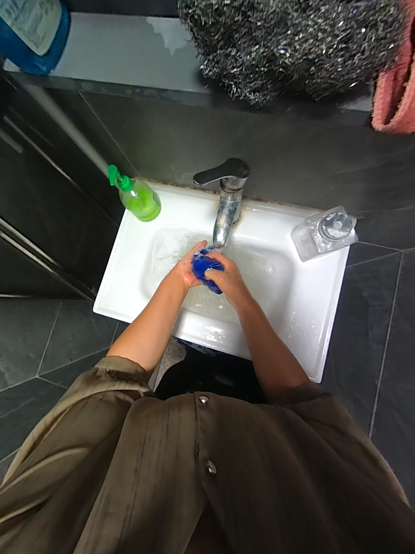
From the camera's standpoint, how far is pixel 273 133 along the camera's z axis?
295 mm

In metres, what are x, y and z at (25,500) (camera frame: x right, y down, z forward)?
(-0.140, 0.172, 0.143)

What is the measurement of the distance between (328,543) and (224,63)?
0.370 m

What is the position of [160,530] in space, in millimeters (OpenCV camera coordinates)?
(-36, 196, 144)

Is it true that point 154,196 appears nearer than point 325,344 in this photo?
No

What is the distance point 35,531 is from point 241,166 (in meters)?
0.446

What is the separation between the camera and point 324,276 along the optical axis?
45.6cm

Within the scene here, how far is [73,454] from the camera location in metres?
0.181

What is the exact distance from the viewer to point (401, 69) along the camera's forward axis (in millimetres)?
137

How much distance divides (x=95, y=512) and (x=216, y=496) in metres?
0.101

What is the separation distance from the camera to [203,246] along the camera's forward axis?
451mm

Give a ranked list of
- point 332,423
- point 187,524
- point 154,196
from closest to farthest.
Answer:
point 187,524
point 332,423
point 154,196

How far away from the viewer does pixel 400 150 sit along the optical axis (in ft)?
0.854

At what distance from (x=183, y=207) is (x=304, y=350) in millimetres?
484

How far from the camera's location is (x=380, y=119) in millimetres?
150

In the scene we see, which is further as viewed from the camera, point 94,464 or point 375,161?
point 375,161

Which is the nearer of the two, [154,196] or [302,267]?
[302,267]

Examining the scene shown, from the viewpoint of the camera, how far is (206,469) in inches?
7.32

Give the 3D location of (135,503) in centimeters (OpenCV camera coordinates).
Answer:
(-5.7, 18.0, 14.8)

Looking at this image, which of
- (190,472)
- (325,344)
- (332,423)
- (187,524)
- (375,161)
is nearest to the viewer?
(187,524)

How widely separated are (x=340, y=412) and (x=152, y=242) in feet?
1.746

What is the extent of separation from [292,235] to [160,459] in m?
0.483

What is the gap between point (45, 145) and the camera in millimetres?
484
